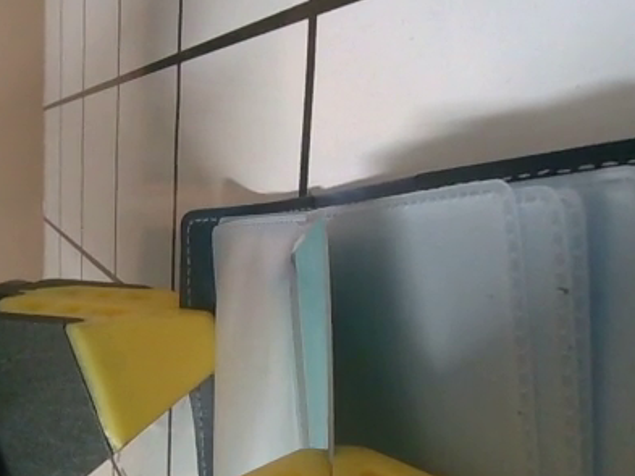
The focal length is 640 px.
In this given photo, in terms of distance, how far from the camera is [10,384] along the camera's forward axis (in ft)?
0.536

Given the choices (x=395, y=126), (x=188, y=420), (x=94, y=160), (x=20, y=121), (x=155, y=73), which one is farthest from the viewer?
(x=20, y=121)

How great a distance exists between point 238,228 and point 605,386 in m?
0.107

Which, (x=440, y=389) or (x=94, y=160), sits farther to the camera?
(x=94, y=160)

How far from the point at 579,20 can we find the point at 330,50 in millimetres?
65

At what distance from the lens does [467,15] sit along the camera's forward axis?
0.101 metres

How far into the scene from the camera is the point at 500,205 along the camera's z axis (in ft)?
0.257

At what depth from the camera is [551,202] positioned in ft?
0.237

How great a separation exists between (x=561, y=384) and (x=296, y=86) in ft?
0.333

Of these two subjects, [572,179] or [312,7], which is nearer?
[572,179]

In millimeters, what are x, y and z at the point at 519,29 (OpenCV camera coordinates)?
(29, -30, 92)

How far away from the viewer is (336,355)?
4.34 inches

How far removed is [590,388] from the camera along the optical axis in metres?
0.069

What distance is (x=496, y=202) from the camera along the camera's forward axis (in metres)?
0.079

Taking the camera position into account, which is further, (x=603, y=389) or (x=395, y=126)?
(x=395, y=126)

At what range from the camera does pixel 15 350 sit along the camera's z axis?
162mm

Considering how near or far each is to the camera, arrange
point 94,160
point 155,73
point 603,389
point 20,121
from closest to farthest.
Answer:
point 603,389 < point 155,73 < point 94,160 < point 20,121

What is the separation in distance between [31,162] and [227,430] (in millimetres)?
543

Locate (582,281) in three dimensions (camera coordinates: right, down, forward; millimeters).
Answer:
(29, 5, 70)

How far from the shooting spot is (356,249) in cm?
10.8

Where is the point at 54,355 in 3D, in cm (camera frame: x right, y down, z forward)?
(-6.6, 3.0, 15.9)

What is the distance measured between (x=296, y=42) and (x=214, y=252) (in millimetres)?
59
